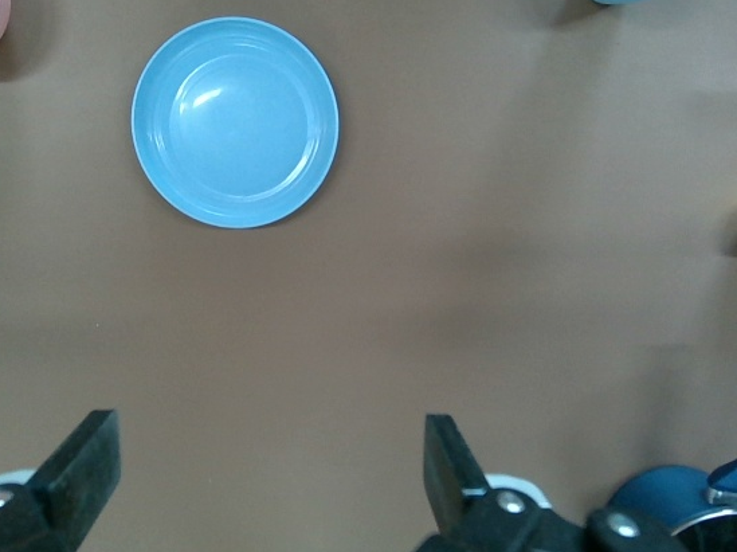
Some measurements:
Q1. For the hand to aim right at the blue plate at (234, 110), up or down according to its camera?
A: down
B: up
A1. B

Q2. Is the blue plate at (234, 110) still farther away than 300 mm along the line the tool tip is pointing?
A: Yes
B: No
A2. A

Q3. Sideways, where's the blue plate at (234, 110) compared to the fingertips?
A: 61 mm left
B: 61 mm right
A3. A

